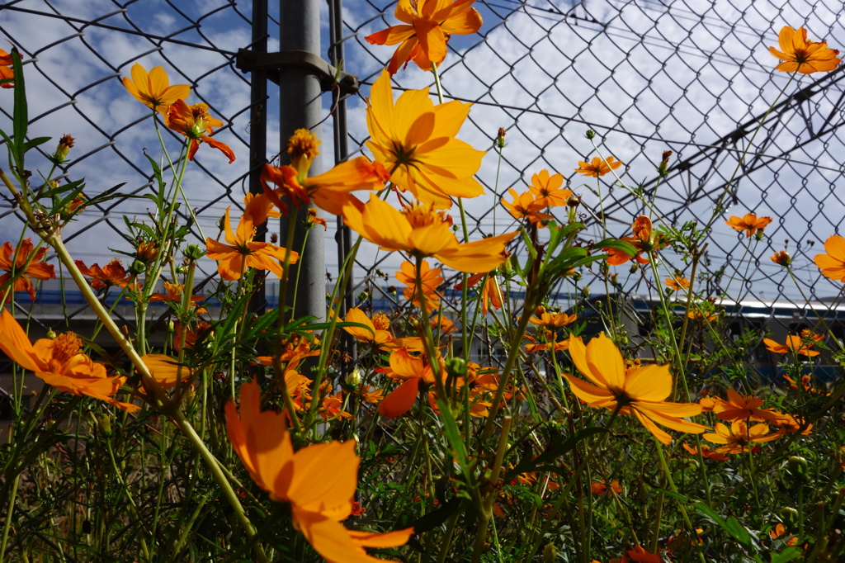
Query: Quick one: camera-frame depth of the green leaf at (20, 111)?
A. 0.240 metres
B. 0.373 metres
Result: A
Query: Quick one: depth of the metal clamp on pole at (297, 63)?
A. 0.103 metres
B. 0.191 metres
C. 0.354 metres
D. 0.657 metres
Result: D
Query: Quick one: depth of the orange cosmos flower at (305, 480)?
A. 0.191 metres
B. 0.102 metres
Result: A
